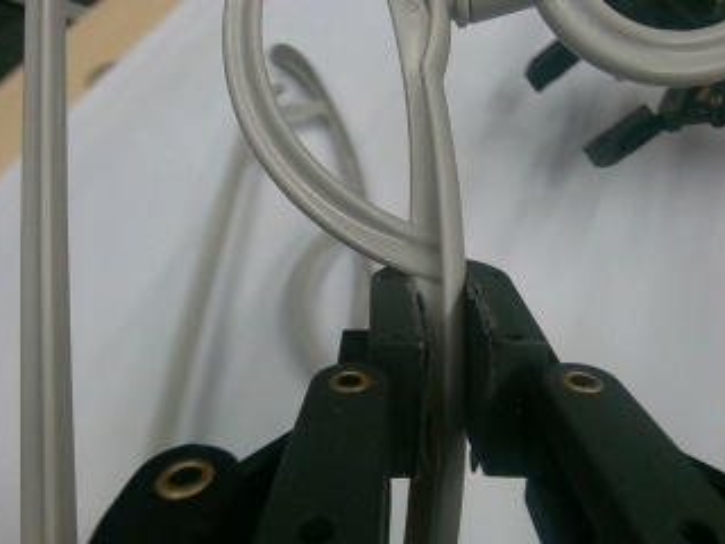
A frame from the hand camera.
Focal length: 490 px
Query: At what distance from the camera does the point at x=284, y=411 appear? Answer in inches. Use a full sentence.
Result: From the viewpoint of this photo, the point at x=284, y=411 is 11.2 inches away.
Query: At what distance from the camera does the point at x=624, y=28 appear? Answer in inches. Use a full sentence.
Result: From the viewpoint of this photo, the point at x=624, y=28 is 4.5 inches away.
Query: At what distance from the camera does the point at x=513, y=486 appear? Answer in inches. Use a full sentence.
Result: From the viewpoint of this photo, the point at x=513, y=486 is 10.2 inches away.
Query: At what distance from the camera does the point at x=182, y=146 appear? Answer in inches. Use a full sentence.
Result: From the viewpoint of this photo, the point at x=182, y=146 is 15.2 inches away.
Query: At what distance from the camera does the point at x=499, y=166 appear? Answer in inches. Use a full sentence.
Result: From the viewpoint of this photo, the point at x=499, y=166 is 14.4 inches away.
Query: At what distance from the camera does the point at x=538, y=486 appear? Answer in inches. Use a full sentence.
Result: From the viewpoint of this photo, the point at x=538, y=486 is 2.8 inches away.
Query: What's the range from the camera to the point at x=624, y=223? Answer in inches. Use a full sentence.
Result: The point at x=624, y=223 has a depth from the camera of 13.2 inches.
Query: distance from the point at x=182, y=146 to the point at x=624, y=28? Answer in inches. Reply in plain English.
Result: Straight-line distance, the point at x=182, y=146 to the point at x=624, y=28: 13.4 inches.
